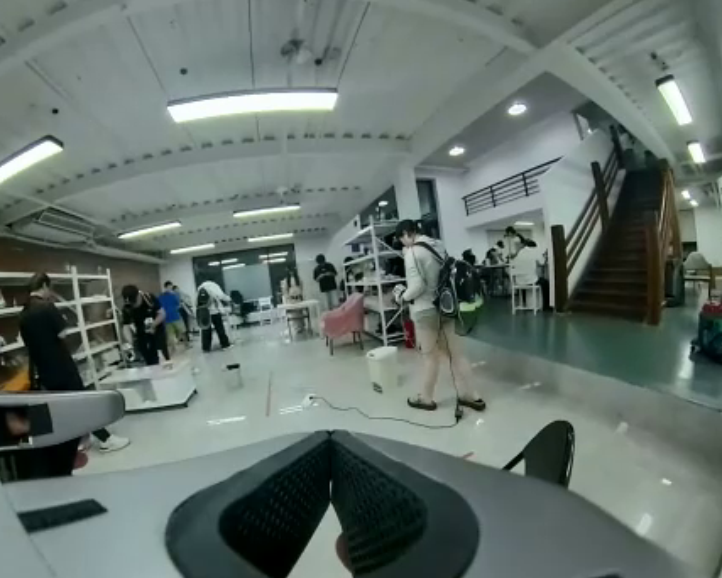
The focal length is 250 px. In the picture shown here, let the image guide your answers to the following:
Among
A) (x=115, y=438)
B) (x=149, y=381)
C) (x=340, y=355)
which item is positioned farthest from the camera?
(x=340, y=355)

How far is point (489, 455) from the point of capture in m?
1.322

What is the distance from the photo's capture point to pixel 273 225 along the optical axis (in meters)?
4.861

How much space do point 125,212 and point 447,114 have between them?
500.1 centimetres

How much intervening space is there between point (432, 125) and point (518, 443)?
10.572 ft

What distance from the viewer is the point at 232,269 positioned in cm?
474.3

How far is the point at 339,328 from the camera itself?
3.854 meters

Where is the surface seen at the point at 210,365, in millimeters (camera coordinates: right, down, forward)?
(-2466, 1258, 3659)

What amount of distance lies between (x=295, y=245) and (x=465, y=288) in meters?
4.140

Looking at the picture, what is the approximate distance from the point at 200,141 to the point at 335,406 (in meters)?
3.133

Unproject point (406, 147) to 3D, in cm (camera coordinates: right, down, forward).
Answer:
(64.1, -190.9, 325.8)

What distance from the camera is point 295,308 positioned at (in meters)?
5.122

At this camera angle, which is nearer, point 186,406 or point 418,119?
point 186,406

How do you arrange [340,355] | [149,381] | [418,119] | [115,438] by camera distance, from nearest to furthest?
[115,438] → [149,381] → [418,119] → [340,355]

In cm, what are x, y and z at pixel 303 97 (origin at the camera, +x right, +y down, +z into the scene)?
(-36.8, -134.7, 153.5)

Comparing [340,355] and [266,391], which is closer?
[266,391]

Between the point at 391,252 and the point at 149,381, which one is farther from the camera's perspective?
the point at 391,252

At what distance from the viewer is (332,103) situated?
168.1 centimetres

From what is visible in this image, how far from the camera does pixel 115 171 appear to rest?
205.0 centimetres

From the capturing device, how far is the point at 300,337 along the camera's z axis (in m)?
5.208

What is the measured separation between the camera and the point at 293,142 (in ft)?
8.984

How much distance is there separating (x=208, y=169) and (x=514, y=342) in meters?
4.365

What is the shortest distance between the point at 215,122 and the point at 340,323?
3.055 m
